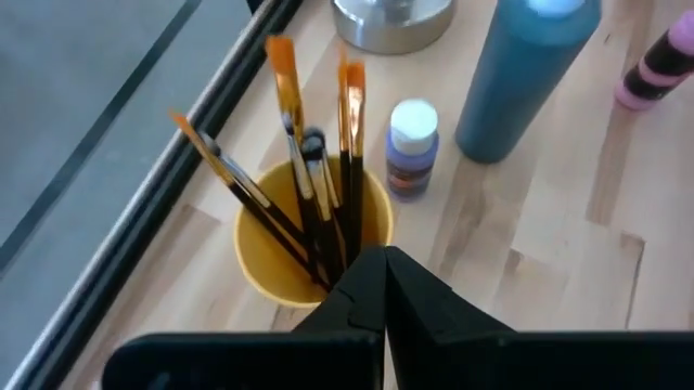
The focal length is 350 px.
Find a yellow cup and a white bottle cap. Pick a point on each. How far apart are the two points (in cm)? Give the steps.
Yellow cup: pixel (273, 272), depth ≈ 19.5 cm
White bottle cap: pixel (413, 117), depth ≈ 19.8 cm
Offset in the image plane ≈ 11.7 cm
Depth offset = 19.8 - 19.5 = 0.3 cm
Total distance = √(offset in the image plane² + depth offset²) = √(11.7² + 0.3²) = 11.7 cm
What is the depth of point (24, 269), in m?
1.216
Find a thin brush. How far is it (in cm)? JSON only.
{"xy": [311, 146], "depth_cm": 17.4}
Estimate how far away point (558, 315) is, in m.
0.246
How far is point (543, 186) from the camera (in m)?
0.279
